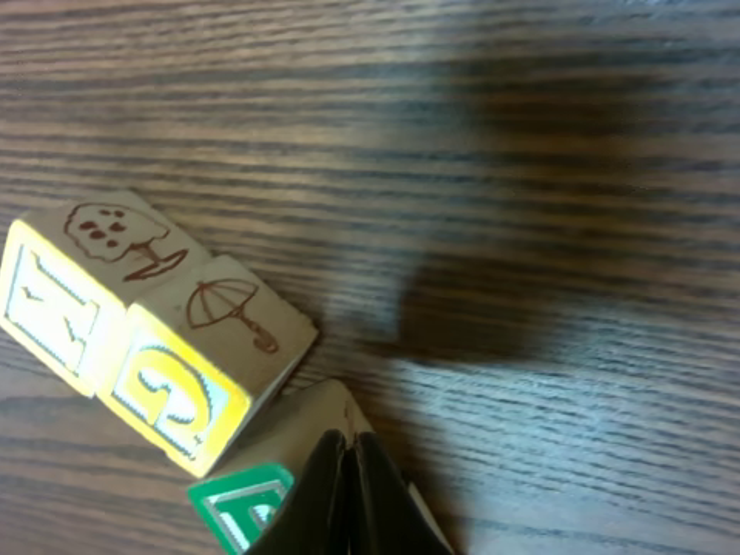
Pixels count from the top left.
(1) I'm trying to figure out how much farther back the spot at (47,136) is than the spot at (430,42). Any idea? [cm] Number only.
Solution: 3.5
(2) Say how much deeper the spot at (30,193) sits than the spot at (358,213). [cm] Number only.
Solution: 2.8
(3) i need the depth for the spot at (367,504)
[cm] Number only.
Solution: 6.5
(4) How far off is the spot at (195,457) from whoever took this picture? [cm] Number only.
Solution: 10.0
